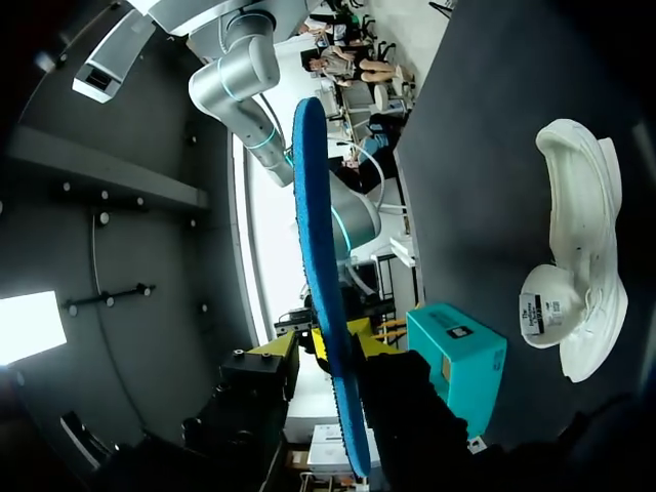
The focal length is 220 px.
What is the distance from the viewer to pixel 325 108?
3036 mm

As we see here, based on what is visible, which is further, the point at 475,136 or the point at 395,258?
the point at 395,258

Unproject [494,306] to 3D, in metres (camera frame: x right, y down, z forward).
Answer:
(0.362, 0.120, 0.351)

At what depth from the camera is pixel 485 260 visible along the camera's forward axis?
384mm

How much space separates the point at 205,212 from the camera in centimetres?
299.1

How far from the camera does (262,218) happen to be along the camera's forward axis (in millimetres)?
3285

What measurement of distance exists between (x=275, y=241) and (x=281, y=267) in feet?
1.323

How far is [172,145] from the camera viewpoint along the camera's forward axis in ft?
7.765

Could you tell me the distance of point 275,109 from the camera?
3214 millimetres

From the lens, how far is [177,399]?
5.596 ft

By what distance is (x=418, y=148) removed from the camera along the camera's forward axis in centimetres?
63.3

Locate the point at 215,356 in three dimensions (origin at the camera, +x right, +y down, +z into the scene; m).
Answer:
(-1.750, 1.663, 2.823)

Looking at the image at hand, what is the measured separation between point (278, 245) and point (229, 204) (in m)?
1.006

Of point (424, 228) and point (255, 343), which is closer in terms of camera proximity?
point (424, 228)

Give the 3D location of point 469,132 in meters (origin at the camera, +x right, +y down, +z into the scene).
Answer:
(0.303, -0.250, 0.331)

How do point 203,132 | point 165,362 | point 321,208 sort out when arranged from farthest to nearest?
point 203,132, point 165,362, point 321,208

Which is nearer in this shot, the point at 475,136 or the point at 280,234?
the point at 475,136

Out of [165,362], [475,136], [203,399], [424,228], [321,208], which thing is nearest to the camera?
[321,208]

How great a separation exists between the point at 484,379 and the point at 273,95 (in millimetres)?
4509

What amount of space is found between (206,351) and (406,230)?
3461mm

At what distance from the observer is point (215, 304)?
2.967m

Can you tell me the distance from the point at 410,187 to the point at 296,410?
3642 mm

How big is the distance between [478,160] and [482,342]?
1.226 ft
